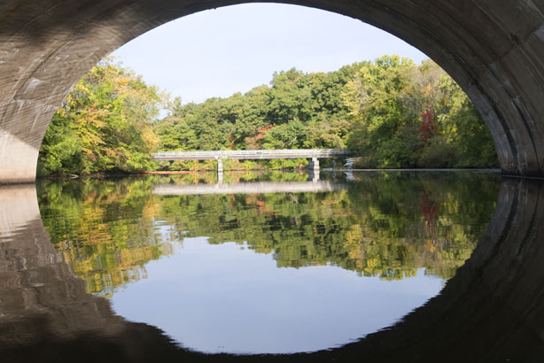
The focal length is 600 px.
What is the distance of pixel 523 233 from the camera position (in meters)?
7.59

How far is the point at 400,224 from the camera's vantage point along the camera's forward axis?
879cm

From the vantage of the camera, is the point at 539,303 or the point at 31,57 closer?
the point at 539,303

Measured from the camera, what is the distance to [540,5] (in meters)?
9.95

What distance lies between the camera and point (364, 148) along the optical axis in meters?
56.9

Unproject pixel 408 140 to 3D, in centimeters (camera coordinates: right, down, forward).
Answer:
(1027, -314, 4602)

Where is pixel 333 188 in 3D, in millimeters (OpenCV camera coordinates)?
(2109, 222, 20859)

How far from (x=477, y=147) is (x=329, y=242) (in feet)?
95.3

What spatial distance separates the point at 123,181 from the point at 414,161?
21203mm

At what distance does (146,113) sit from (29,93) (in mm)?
26408

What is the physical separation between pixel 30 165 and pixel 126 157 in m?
19.4

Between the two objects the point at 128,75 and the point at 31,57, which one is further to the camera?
the point at 128,75

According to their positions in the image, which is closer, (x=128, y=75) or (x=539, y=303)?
(x=539, y=303)

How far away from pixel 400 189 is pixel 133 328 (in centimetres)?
1531

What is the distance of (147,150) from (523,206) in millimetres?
39104

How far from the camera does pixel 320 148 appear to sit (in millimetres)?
73277

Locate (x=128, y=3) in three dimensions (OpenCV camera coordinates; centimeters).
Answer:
(-449, -557, 1845)

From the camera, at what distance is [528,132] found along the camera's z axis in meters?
16.5

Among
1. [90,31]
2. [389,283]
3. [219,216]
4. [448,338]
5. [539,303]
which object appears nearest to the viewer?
[448,338]

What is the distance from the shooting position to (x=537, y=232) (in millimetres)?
7599

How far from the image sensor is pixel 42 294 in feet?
14.9

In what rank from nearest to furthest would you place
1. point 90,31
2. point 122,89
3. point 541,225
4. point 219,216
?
point 541,225, point 219,216, point 90,31, point 122,89

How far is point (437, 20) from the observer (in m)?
15.6
